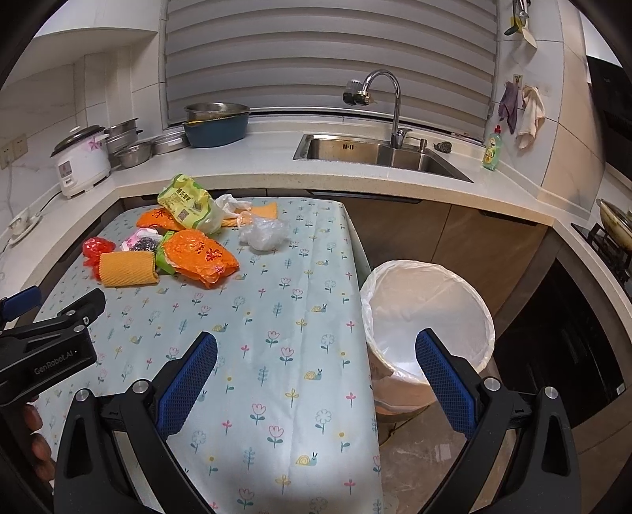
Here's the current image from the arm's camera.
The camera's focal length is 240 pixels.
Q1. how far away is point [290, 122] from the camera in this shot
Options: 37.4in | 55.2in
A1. 37.4in

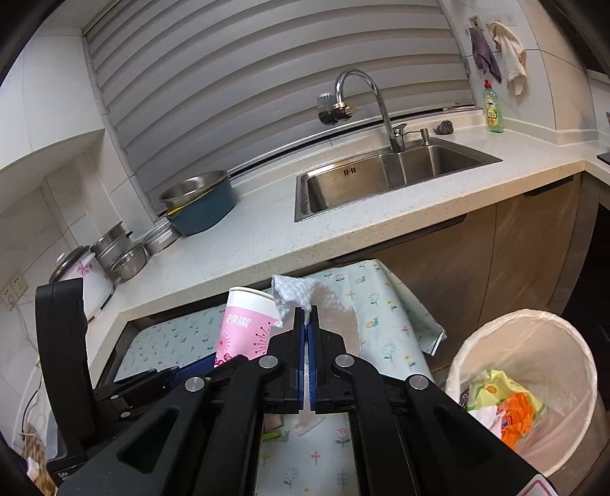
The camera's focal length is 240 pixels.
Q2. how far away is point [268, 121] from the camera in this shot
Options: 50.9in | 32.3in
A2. 32.3in

